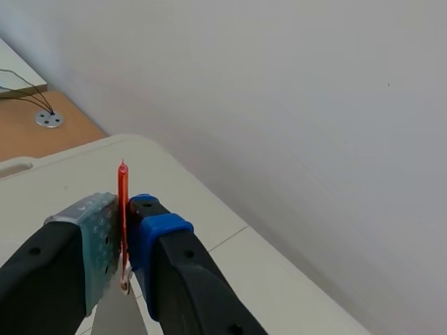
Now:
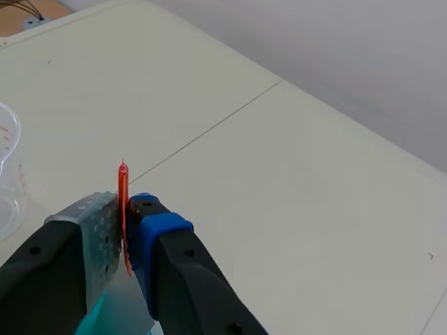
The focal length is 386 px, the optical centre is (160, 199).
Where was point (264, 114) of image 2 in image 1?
[231, 254]
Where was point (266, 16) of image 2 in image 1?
[242, 159]
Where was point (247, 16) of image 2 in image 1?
[228, 155]
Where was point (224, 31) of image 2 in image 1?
[208, 162]
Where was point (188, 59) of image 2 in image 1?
[177, 197]
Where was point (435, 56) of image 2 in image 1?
[365, 222]
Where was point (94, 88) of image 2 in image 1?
hidden
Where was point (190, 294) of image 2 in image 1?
on the gripper
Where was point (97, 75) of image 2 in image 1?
hidden
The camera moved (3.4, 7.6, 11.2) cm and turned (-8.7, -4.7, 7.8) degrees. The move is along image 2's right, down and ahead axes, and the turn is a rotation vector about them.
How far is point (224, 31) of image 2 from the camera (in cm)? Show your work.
In image 1: (208, 162)
Lens distortion: small
Corrected for the turn = (208, 162) rotated by (8.7, 4.7, -7.8) degrees = (233, 92)
Disparity in y = 92 - 31 = 61 px
Pixels from centre = 92 - 199 = -107 px
Depth = (focal length * move down - pixels from centre * move ahead) / disparity = (386 * 7.6 - (-107) * 11.2) / 61 = (2933.6 - (-1198.4)) / 61 = 4132 / 61 = 67.7 cm
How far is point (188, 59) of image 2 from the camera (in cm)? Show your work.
In image 1: (177, 197)
Lens distortion: small
Corrected for the turn = (177, 197) rotated by (8.7, 4.7, -7.8) degrees = (205, 133)
Disparity in y = 133 - 59 = 74 px
Pixels from centre = 133 - 199 = -66 px
Depth = (focal length * move down - pixels from centre * move ahead) / disparity = (386 * 7.6 - (-66) * 11.2) / 74 = (2933.6 - (-739.2)) / 74 = 3672.8 / 74 = 49.6 cm
